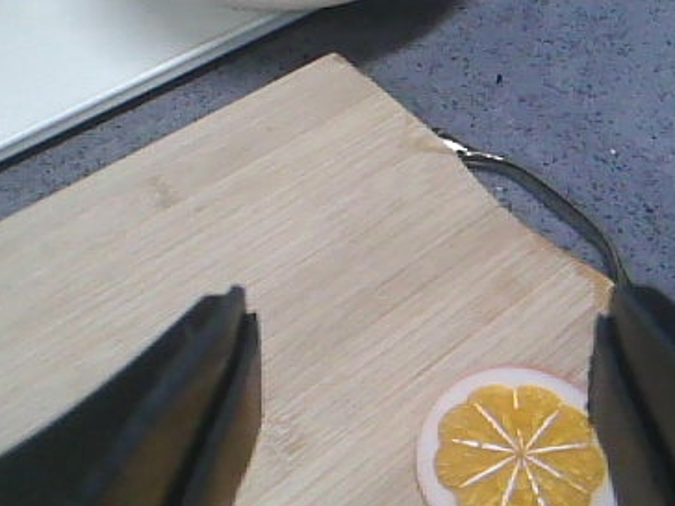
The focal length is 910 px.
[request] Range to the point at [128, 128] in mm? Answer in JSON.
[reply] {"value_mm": 395}
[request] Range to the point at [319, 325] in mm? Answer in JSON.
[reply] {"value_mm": 303}
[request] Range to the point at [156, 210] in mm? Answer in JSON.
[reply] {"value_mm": 343}
